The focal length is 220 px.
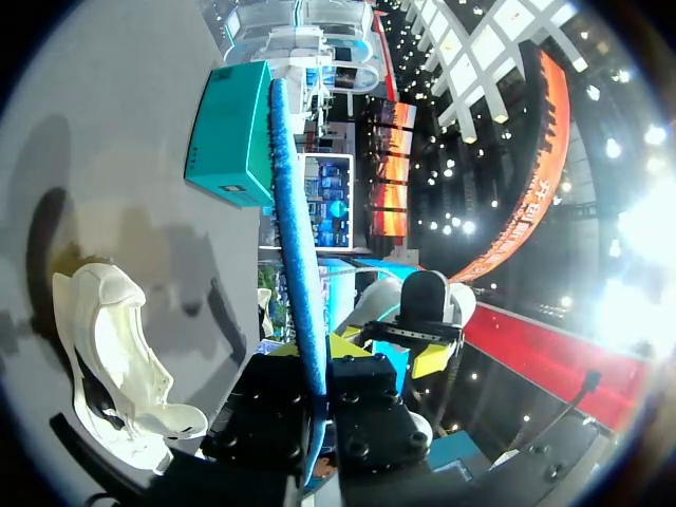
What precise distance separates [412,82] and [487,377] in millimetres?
8666

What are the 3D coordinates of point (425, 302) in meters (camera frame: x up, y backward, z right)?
(-0.065, -0.272, 0.124)

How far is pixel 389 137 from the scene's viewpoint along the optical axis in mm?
5853

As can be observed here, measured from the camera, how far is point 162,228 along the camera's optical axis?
30.6 cm

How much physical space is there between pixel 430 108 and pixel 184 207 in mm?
7100

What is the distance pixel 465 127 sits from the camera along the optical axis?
148.09 inches

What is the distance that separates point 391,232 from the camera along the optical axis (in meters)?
6.119

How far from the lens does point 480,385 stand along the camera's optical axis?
10.473ft

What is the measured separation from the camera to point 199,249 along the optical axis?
0.448 m

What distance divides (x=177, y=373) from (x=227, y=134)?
18.83 inches

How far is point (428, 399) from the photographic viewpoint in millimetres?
4562

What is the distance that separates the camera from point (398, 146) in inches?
231.12

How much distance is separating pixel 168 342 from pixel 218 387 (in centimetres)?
26.7

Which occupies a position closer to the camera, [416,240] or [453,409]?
[453,409]

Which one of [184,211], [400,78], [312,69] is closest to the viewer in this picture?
[184,211]

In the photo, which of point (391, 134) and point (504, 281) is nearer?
point (504, 281)

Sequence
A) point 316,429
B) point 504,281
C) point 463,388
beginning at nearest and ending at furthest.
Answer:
point 316,429 → point 504,281 → point 463,388

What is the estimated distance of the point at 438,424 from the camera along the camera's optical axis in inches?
152.08

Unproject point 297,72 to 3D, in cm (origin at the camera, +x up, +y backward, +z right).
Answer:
(420.5, -390.9, -78.8)

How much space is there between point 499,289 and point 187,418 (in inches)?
184.62

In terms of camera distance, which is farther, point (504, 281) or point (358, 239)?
point (358, 239)

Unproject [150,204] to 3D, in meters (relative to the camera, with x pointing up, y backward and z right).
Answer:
(0.078, -0.266, -0.290)

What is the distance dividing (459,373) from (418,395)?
1649 millimetres
